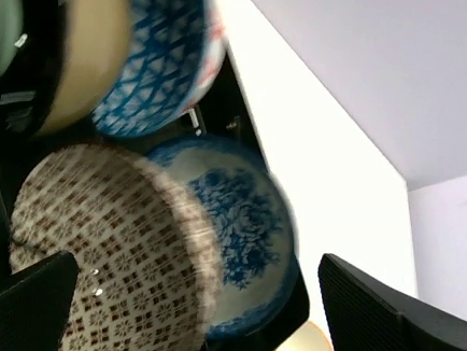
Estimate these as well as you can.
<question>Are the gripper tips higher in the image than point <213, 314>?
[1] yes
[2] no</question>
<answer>1</answer>
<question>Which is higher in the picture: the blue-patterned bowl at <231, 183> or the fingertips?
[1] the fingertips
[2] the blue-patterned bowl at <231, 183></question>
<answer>2</answer>
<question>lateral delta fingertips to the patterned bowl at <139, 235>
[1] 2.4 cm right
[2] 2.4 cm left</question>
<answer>2</answer>
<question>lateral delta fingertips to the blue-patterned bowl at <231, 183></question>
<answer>1.6 cm right</answer>
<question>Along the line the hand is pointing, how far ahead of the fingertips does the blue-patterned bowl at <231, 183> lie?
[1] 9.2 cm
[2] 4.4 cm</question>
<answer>1</answer>
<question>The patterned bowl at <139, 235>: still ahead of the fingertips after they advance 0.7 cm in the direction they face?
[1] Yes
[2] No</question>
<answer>1</answer>
